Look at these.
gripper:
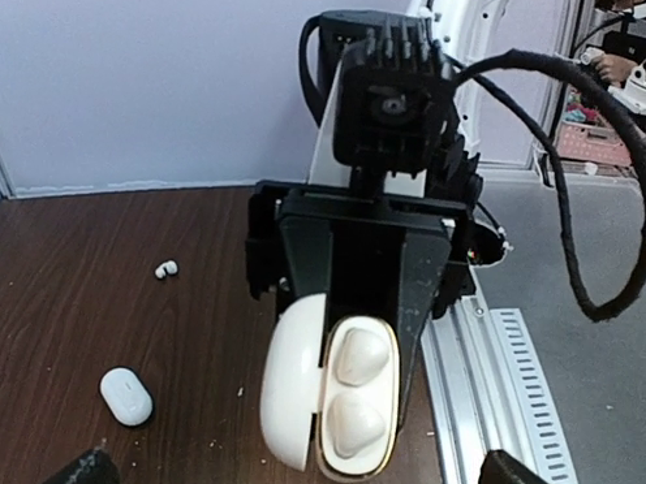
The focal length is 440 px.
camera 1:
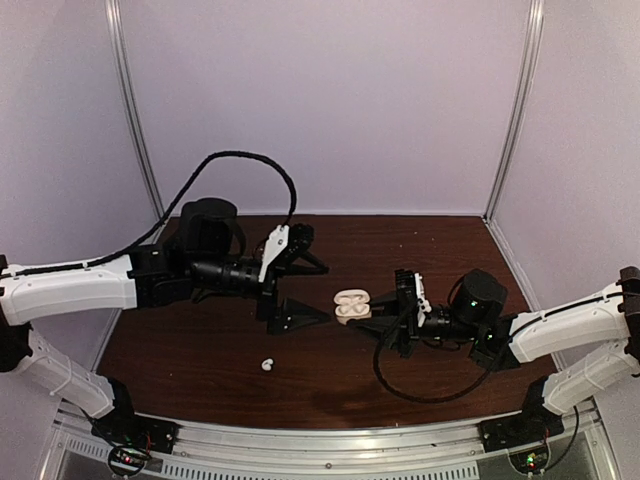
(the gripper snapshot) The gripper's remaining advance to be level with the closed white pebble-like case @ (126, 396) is 23 cm.
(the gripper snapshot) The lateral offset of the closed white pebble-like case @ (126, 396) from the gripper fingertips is 16 cm to the left.
